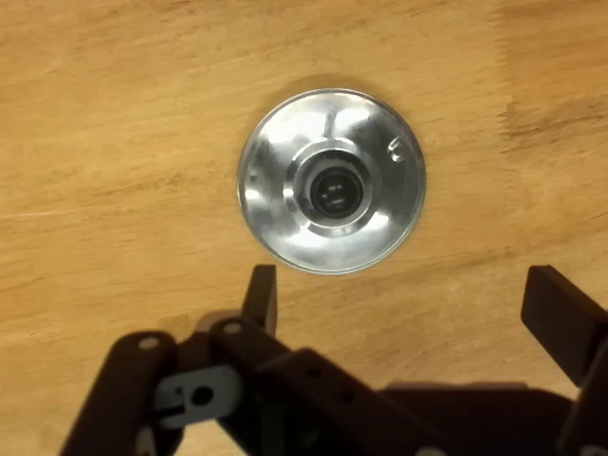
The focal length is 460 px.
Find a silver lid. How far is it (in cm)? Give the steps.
Pixel: (331, 173)
Edges: (266, 246), (397, 115)
Apparent size = sqrt((397 - 266)**2 + (246 - 115)**2) = 185 px
Actual size ~ 9.2 cm
Distance = focal length * actual size / apparent size = 460 * 9.2 / 185 = 22.9 cm
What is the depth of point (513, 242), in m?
0.250
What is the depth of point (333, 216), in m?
0.227
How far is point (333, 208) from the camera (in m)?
0.225
